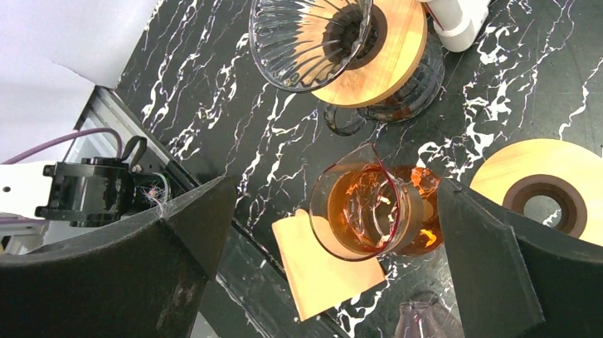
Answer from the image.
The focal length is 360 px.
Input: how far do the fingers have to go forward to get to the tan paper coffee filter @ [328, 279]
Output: Approx. 54 mm.
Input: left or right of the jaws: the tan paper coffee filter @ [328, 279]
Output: Left.
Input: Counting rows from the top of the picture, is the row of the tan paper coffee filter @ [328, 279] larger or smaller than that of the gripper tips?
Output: Larger.
